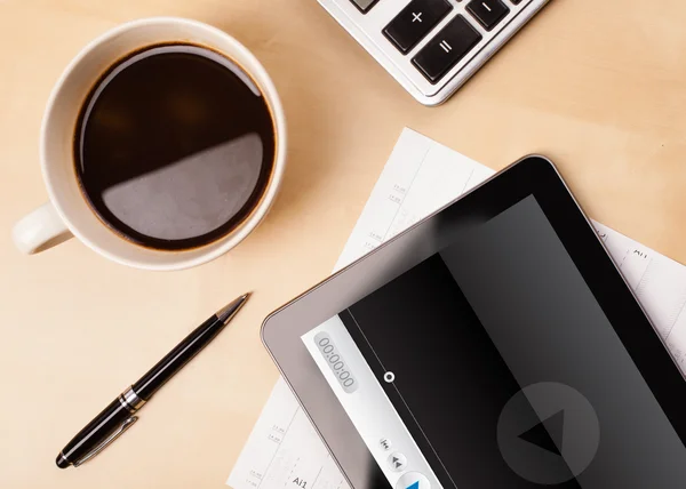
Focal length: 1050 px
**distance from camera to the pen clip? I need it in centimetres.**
51.1 cm

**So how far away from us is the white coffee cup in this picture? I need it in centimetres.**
46.1 cm

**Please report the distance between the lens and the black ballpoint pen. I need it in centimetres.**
50.6 cm

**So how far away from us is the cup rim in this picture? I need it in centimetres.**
44.7 cm

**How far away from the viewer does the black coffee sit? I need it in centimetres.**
47.6 cm

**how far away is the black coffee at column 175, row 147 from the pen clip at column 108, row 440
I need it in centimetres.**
14.9 cm

